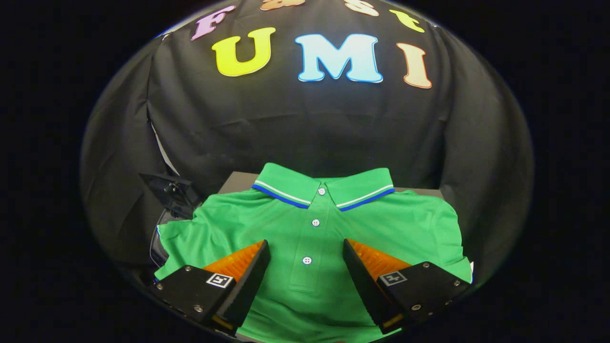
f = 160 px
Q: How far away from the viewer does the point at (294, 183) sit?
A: 21.7 centimetres
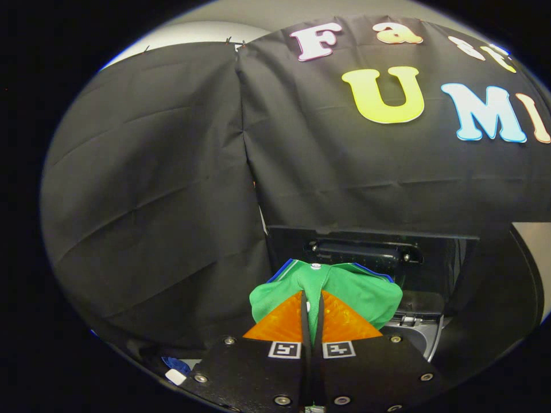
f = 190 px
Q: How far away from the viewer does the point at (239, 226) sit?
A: 75.6 centimetres
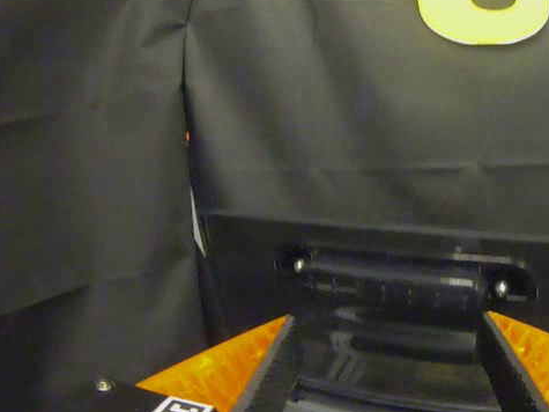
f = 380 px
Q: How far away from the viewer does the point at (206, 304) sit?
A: 79.5 centimetres
